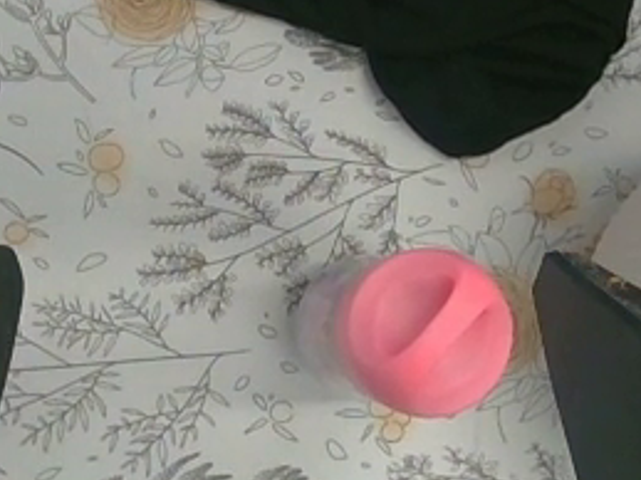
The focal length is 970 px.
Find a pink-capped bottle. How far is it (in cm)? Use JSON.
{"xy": [407, 330], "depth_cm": 23.5}
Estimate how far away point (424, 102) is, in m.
0.36
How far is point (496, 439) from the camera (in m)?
0.36
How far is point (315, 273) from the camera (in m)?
0.36
